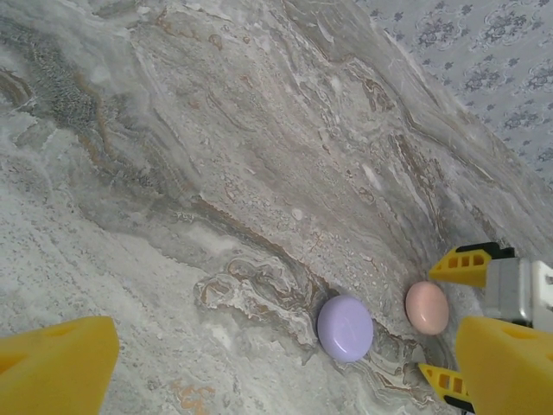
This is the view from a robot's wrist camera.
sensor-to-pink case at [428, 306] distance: 32.5 cm
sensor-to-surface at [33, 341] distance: 7.3 cm
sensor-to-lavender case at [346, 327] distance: 25.3 cm
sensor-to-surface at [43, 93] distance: 20.5 cm
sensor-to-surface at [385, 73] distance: 43.9 cm
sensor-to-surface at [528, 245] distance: 52.2 cm
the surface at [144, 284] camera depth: 20.5 cm
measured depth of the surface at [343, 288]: 29.0 cm
